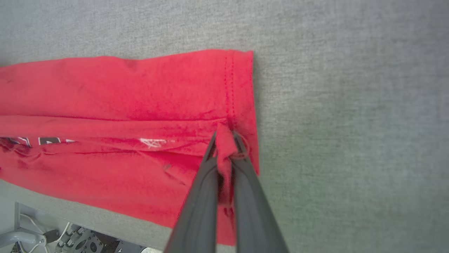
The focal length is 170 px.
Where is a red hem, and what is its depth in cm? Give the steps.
Location: (242, 88)
Edges: (233, 113), (255, 112)
Size in the image = √((255 − 233)² + (113 − 112)²) = 22 px
True size ≈ 1.4 cm
Distance from the camera = focal length × true size ÷ size in the image = 170 × 1.4 ÷ 22 = 10.8 cm
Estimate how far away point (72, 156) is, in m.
0.164
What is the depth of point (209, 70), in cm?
11.7
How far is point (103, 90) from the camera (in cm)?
14.4
